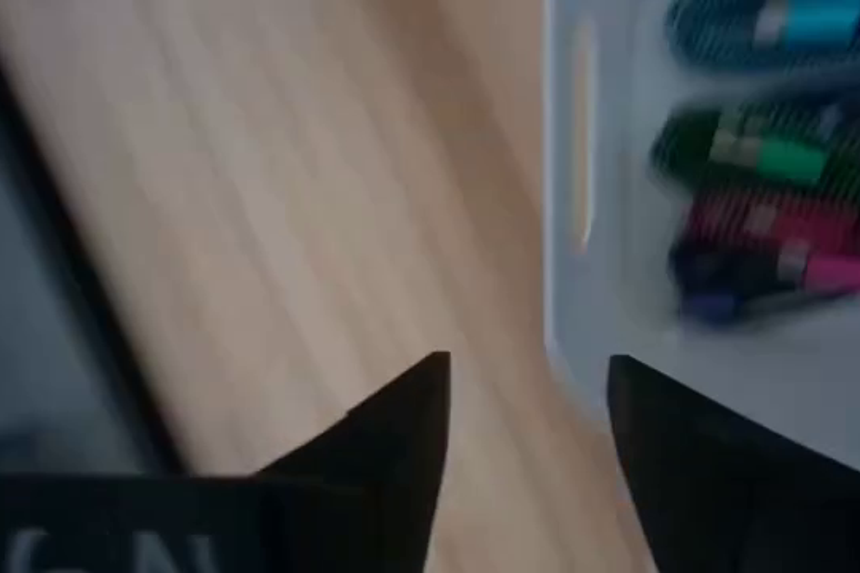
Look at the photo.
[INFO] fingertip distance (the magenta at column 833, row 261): 4.0 inches
